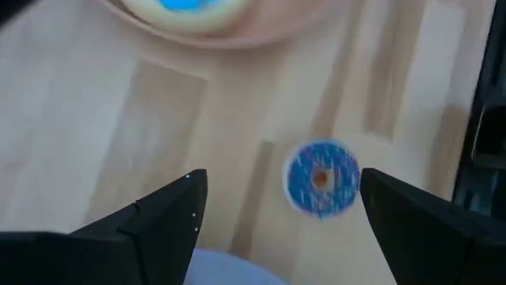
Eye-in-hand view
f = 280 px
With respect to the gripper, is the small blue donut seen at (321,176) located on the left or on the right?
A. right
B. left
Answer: A
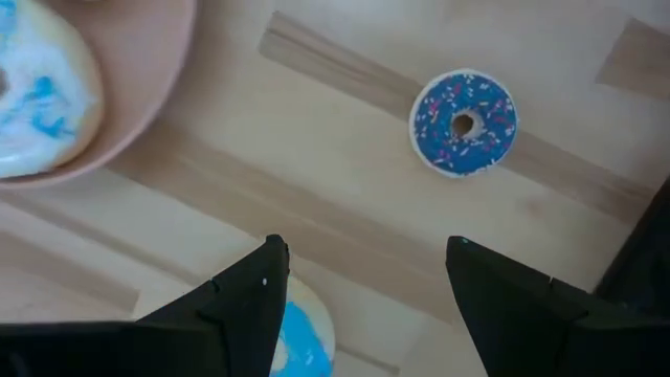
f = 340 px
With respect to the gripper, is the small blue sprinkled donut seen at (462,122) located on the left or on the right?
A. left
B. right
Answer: B
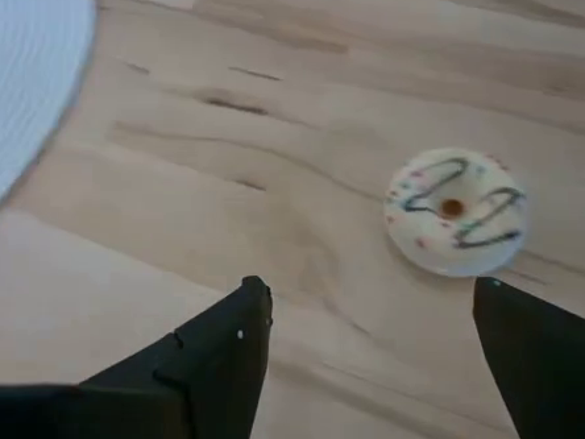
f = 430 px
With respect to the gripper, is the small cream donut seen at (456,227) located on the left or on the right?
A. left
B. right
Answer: B
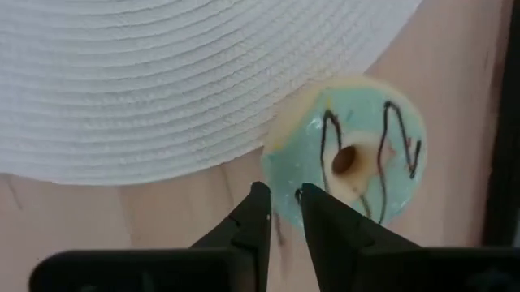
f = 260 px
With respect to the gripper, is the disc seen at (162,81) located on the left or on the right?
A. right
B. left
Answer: B
